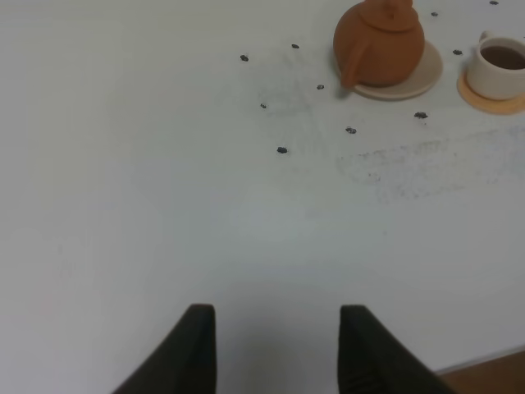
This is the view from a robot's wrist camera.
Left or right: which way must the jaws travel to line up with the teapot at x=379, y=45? Pretty sure it's right.
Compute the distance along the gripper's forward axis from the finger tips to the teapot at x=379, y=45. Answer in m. Roughly 0.385 metres ahead of the tips.
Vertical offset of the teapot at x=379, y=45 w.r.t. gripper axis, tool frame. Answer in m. A correction of 0.026 metres up.
